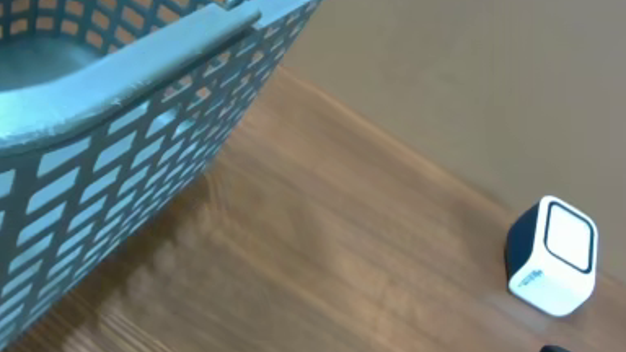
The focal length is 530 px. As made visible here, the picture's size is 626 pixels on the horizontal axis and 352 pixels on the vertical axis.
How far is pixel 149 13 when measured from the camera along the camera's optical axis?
50.4cm

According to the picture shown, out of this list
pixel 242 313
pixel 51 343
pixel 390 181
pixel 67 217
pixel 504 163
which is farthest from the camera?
pixel 504 163

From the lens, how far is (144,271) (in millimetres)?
434

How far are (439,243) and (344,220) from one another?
138 millimetres

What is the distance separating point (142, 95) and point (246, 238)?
1.253 feet

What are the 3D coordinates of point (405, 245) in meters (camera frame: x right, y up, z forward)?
(0.107, -0.082, 0.638)

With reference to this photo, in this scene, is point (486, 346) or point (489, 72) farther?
point (489, 72)

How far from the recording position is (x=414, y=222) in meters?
0.681

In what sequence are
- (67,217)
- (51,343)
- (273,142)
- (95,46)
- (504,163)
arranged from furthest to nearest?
1. (504,163)
2. (273,142)
3. (95,46)
4. (51,343)
5. (67,217)

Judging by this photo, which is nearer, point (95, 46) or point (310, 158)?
point (95, 46)

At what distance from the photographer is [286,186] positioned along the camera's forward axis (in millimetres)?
607

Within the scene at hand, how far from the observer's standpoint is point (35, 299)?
27.0 centimetres

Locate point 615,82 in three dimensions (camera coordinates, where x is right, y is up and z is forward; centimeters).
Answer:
(37.0, 11.5, 69.4)

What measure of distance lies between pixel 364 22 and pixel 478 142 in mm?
236

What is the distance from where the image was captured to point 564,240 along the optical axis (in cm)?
67.8

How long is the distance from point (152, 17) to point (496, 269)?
1.681 ft

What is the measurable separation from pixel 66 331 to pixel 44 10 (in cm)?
32.7

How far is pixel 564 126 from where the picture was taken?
738 millimetres

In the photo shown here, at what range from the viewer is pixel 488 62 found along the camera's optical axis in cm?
72.1

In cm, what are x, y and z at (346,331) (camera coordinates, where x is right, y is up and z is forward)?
(3.0, -14.6, 49.9)

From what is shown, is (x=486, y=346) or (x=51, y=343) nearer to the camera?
(x=51, y=343)

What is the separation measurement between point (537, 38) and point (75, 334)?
0.623 meters

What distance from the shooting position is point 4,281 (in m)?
0.203
